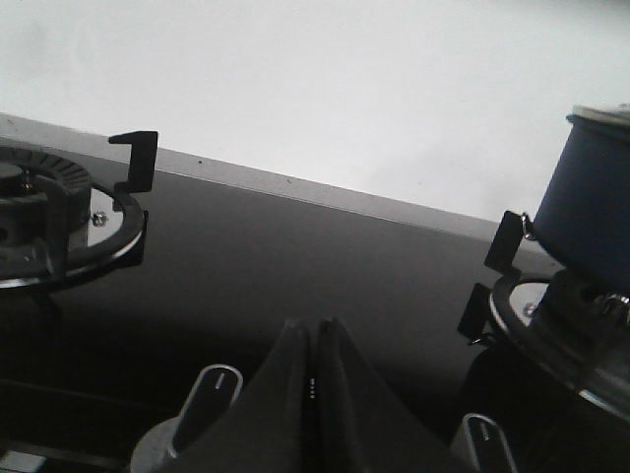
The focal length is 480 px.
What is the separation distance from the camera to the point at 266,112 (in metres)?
0.54

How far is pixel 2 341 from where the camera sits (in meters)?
0.23

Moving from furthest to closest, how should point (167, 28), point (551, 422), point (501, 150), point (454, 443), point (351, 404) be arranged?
point (501, 150) → point (167, 28) → point (551, 422) → point (454, 443) → point (351, 404)

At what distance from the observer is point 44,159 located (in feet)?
1.12

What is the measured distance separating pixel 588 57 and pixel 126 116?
50.7 cm

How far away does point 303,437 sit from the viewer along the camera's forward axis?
81 mm

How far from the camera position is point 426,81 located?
53.4 cm

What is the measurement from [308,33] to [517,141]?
0.870 ft

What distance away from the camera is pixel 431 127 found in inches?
21.77

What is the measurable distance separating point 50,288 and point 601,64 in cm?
56.5

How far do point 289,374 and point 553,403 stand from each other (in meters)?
0.25

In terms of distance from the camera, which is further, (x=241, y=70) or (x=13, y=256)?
(x=241, y=70)

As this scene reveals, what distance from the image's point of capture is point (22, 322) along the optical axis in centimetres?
23.9

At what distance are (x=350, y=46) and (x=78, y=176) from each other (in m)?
0.32

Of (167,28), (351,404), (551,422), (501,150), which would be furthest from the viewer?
(501,150)

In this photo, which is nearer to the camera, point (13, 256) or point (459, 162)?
point (13, 256)

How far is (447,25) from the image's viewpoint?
0.51 meters

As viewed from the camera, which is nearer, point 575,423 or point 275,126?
point 575,423

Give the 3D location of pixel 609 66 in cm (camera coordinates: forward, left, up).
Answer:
(53.3, -32.0, 16.3)

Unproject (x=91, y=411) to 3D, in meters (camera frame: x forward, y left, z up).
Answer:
(0.200, 0.092, -0.079)

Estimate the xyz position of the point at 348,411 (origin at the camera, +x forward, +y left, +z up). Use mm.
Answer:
(69, -5, -27)

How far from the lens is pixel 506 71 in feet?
1.75

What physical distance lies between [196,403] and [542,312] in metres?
0.27
